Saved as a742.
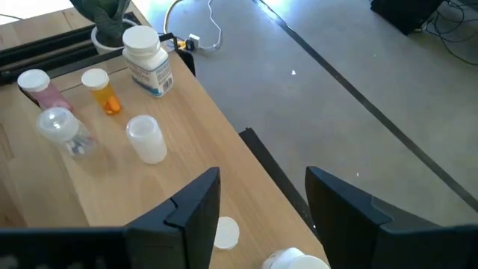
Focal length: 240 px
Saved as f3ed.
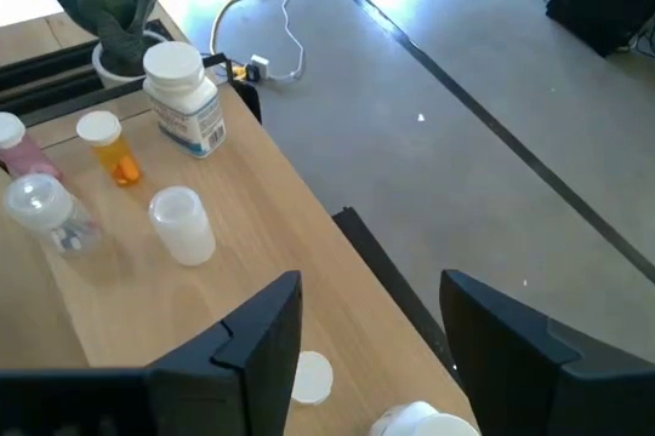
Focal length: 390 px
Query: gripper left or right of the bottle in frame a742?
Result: right
